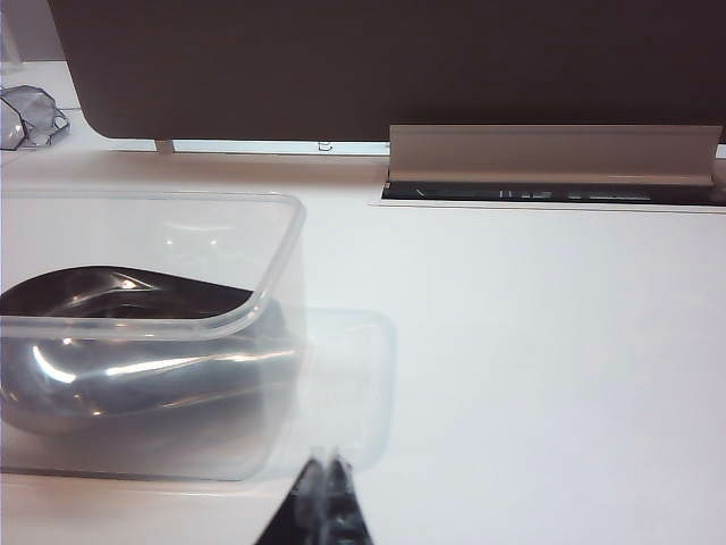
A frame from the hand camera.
(1) What's the distance to point (708,170) from the camera position?
Solution: 585 millimeters
(2) Give the depth of point (214,21) relative to the camera.
Solution: 588 millimeters
(3) Which is nearer in depth, point (313,19) or point (13,342)?
Solution: point (13,342)
(4) Is point (78,443) less than 500 millimeters out from the lens? Yes or no?
Solution: yes
(5) Is distance camera to point (317,69) smaller than 1000 millimeters? Yes or no?
Solution: yes
(6) Quick one: depth of point (507,77)?
Solution: 576 millimeters
